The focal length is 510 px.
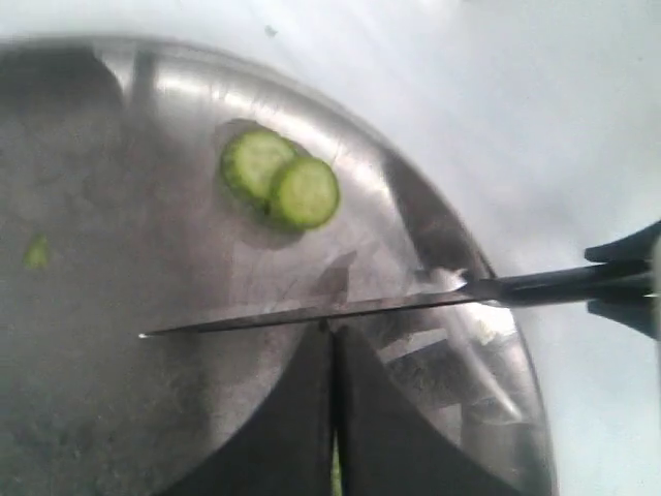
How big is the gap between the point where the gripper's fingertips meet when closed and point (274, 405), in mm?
40

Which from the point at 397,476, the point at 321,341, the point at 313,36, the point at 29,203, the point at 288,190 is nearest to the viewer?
the point at 397,476

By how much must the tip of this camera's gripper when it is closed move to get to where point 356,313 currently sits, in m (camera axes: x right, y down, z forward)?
(0.009, 0.002, 0.073)

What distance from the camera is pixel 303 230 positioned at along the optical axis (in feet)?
0.623

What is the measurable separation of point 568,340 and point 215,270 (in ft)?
0.614

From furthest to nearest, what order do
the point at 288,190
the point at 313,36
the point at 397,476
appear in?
the point at 313,36 > the point at 288,190 > the point at 397,476

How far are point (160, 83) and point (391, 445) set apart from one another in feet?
0.461

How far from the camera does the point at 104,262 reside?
15.2cm

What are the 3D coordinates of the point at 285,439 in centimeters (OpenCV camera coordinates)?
(-0.6, 3.0, 7.2)

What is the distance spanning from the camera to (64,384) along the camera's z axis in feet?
0.458

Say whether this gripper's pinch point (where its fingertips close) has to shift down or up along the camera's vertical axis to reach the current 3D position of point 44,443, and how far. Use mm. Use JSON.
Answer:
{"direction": "down", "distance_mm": 25}

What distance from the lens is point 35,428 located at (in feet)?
0.438

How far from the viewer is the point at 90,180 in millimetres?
154

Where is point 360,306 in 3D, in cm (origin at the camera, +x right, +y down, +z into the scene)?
(1.2, 3.1, 19.5)

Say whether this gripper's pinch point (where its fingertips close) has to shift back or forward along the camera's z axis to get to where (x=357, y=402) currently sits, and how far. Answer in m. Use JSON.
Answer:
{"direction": "back", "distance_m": 0.037}

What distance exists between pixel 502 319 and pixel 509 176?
8.4 centimetres

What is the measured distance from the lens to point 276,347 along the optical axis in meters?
0.173

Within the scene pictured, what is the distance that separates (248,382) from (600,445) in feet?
0.602

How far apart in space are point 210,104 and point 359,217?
7.1 centimetres

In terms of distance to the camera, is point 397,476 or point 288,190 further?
point 288,190

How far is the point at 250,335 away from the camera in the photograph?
0.169 metres

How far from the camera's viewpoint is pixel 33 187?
0.146m

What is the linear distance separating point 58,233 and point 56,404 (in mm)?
47

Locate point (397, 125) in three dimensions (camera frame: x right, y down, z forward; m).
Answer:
(0.032, -0.046, 0.236)

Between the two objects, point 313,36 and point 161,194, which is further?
point 313,36

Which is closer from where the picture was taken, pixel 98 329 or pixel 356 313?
pixel 98 329

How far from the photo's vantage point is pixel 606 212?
31.2cm
